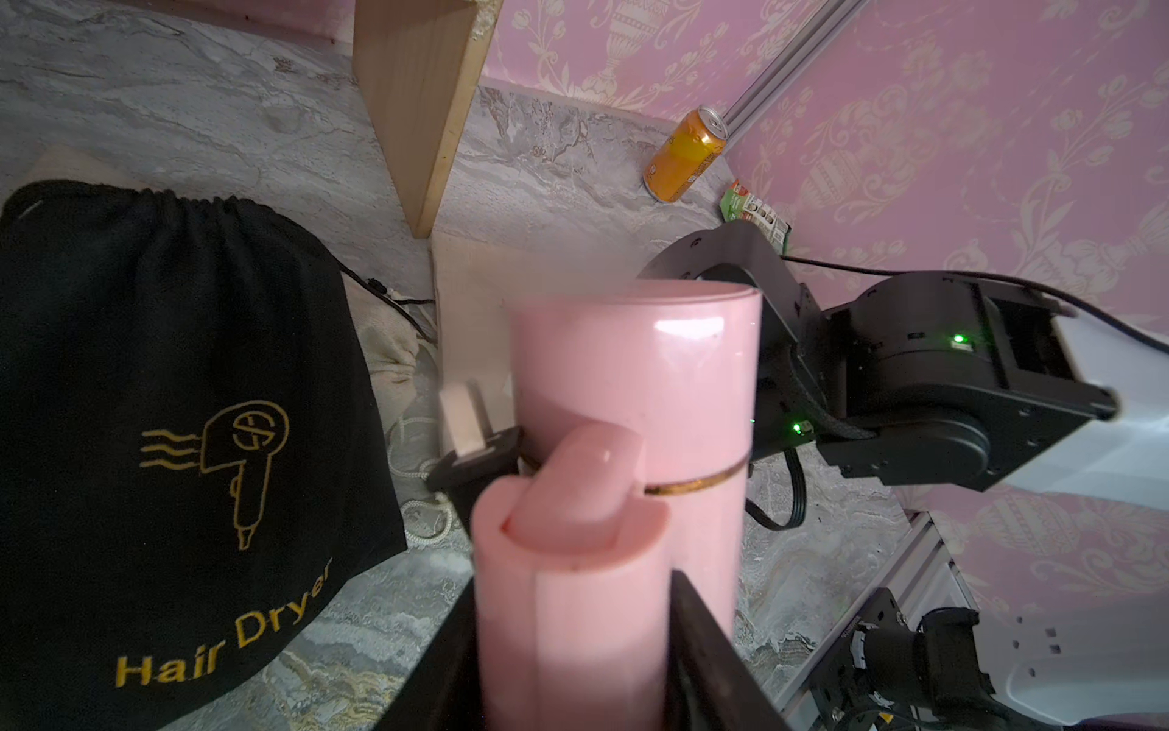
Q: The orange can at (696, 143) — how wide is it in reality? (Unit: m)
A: 0.063 m
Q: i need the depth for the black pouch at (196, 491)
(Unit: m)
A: 0.165 m
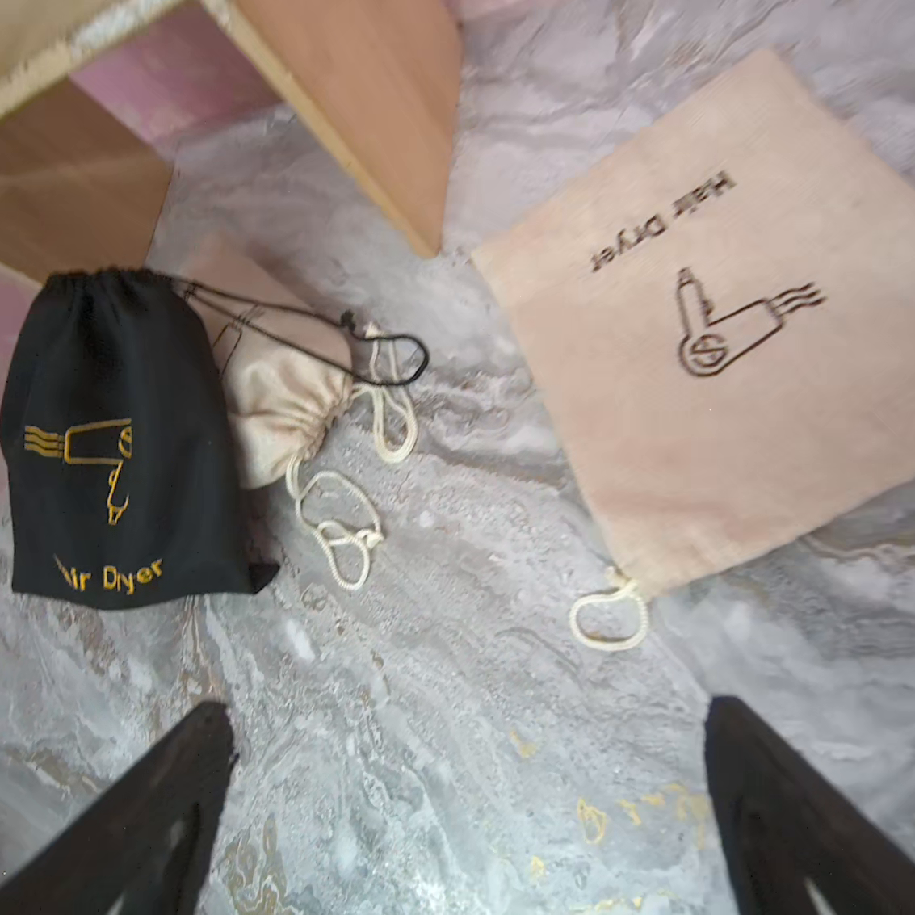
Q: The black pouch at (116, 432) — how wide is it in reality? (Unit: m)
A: 0.138 m
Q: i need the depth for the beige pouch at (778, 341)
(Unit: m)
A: 0.278 m
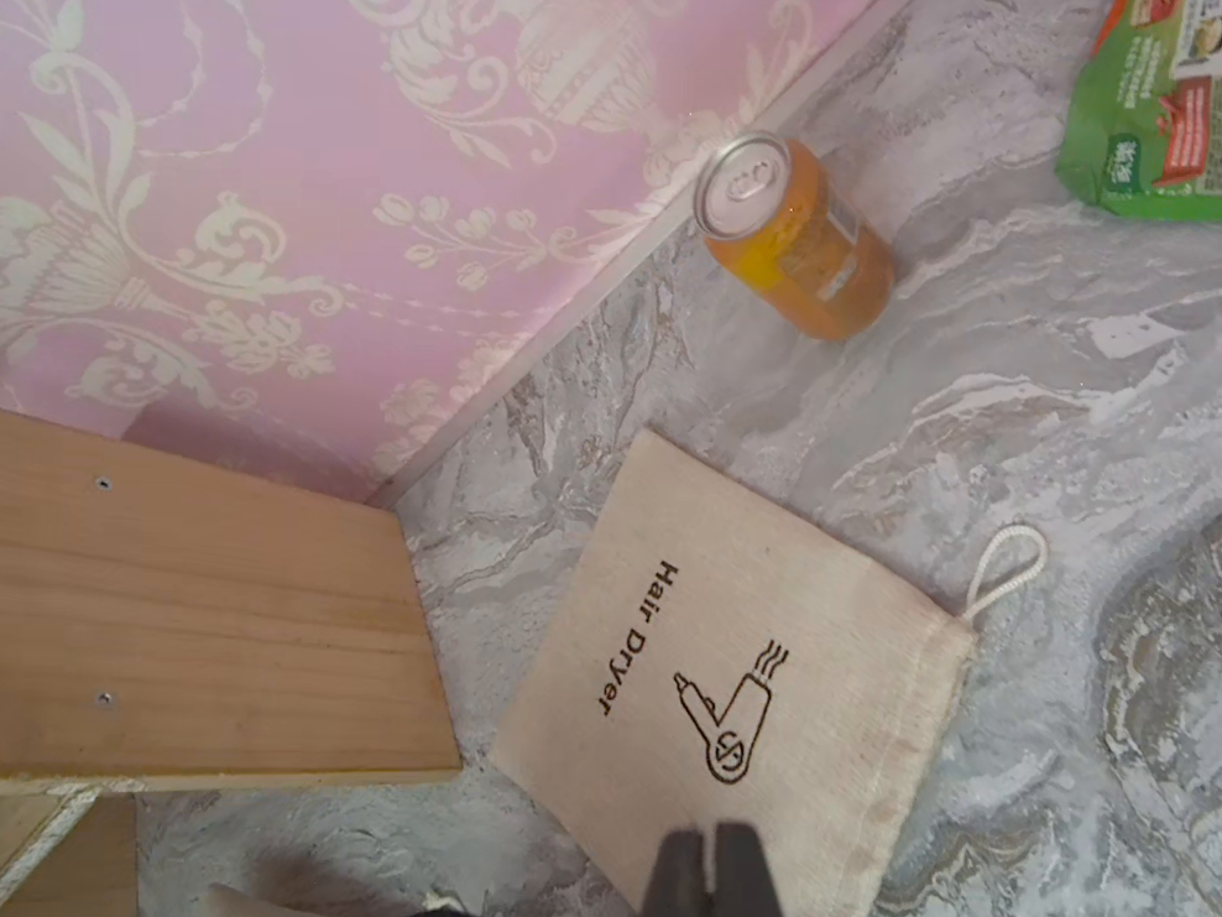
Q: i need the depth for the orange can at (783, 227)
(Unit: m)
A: 0.377 m
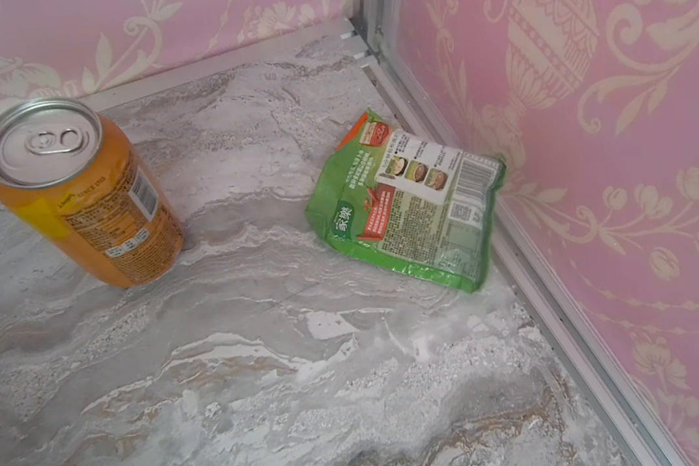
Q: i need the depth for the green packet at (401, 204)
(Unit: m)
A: 0.347 m
